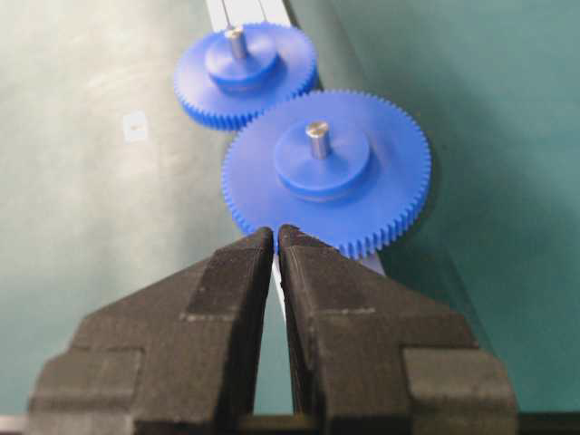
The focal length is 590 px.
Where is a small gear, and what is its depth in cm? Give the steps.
Location: (238, 72)
Opposite edges: (181, 105), (305, 37)
Size in pixels = √((305 - 181)² + (105 - 37)²) = 141 px
Real size ≈ 9.9 cm
Distance = focal length · real size / size in pixels = 590 · 9.9 / 141 = 41.4 cm
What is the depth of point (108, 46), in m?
0.522
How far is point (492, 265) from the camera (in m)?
0.341
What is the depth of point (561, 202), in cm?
35.8
